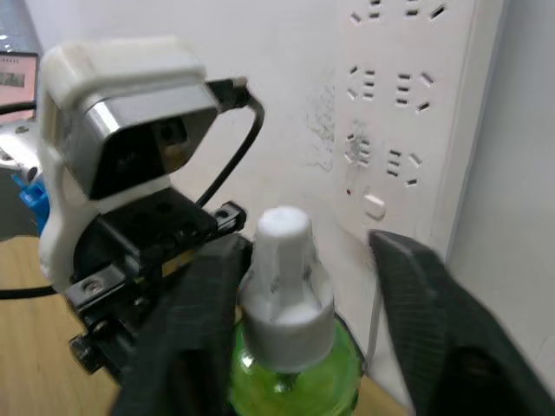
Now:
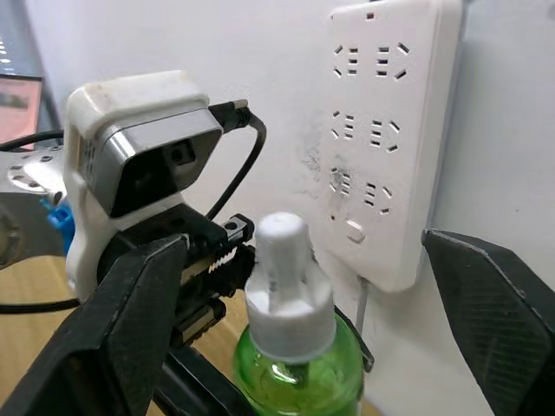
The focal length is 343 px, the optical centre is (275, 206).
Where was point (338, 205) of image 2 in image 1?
[355, 178]
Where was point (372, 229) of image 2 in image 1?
[395, 203]
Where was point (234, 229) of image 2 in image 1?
moved
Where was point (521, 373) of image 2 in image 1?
on the gripper
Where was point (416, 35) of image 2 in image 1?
out of view
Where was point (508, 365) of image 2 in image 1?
on the gripper
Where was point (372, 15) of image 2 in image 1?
out of view
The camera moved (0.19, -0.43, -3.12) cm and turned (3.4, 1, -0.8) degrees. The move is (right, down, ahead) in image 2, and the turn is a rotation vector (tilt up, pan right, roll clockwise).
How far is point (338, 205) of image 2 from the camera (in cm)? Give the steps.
Match in image 1: (355, 178)
Lens distortion: small
With the camera's turn undone = (355, 178) rotated by (-3.4, -1, 0.8) degrees = (349, 200)
Shift in x = 349 - 338 = 11 px
Pixels from centre = 349 - 275 = 74 px
Depth = (focal length * move right - pixels from centre * move ahead) / shift = (343 * 0.19 - 74 * (-3.12)) / 11 = (65.17 - (-230.88)) / 11 = 296.05 / 11 = 26.9 cm
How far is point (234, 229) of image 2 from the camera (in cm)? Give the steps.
Match in image 1: it moved, so can't triangulate
Depth by eye ≈ 15.1 cm
